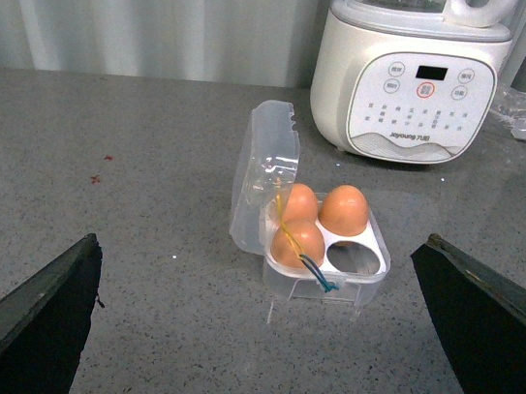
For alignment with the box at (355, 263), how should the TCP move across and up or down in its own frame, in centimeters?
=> 10.1 right; 15.8 down
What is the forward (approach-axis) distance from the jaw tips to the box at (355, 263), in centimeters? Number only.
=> 15.8
